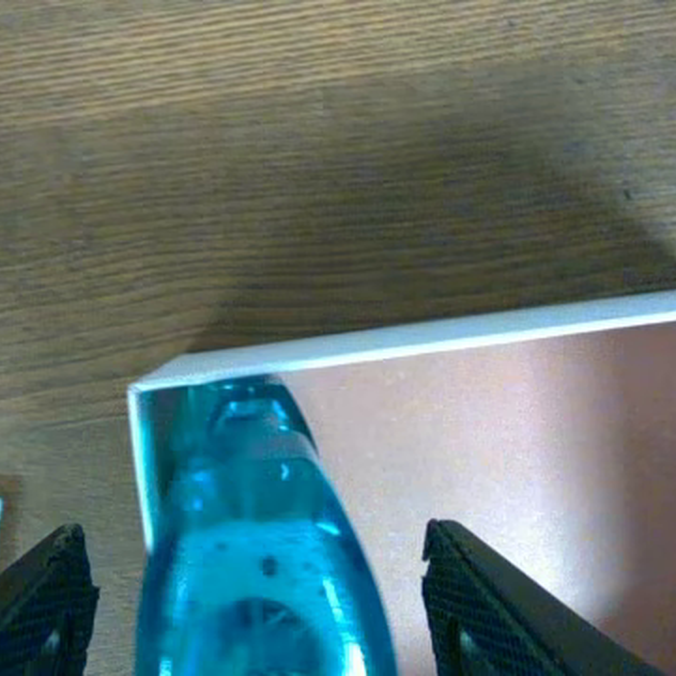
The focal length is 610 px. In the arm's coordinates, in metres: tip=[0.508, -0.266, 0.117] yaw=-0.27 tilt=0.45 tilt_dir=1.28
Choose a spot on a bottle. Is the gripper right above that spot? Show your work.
Bottle: pixel (260, 607)
Going straight down, the gripper lands at: (258, 555)
Offset right in the image ~ 0.000 m
Offset up in the image ~ 0.000 m
Image right, in the arm's axes = (cos(yaw), sin(yaw)) = (cos(-0.27), sin(-0.27)) = (0.964, -0.267)
Image up, in the arm's axes = (-sin(yaw), cos(yaw)) = (0.267, 0.964)
Move = offset right * image right + offset up * image up = 0.000 * (0.964, -0.267) + 0.000 * (0.267, 0.964) = (0.000, 0.000) m
New position = tip + move = (0.508, -0.266) + (0.000, 0.000) = (0.508, -0.266) m
Length of the move = sqrt(0.000**2 + 0.000**2) = 0.000 m
Lined up (within 0.02 m)? 0.000 < 0.02, so yes
